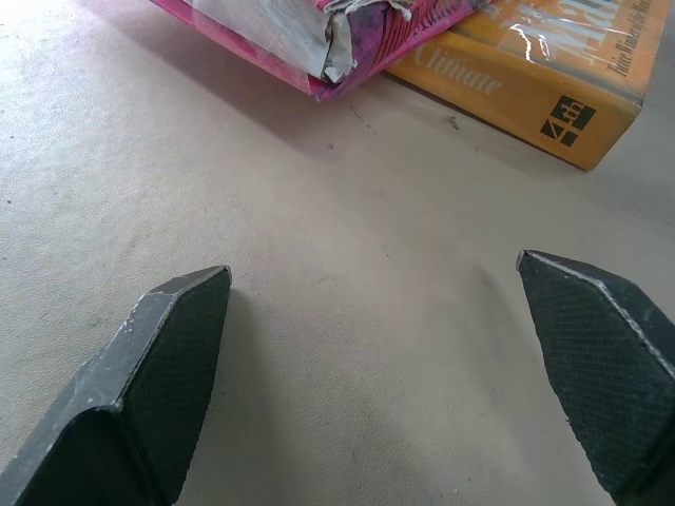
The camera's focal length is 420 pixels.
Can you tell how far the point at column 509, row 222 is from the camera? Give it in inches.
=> Roughly 5.1 inches.
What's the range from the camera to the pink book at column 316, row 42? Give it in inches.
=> 4.2 inches from the camera.
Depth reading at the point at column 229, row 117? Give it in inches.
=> That's 5.3 inches.
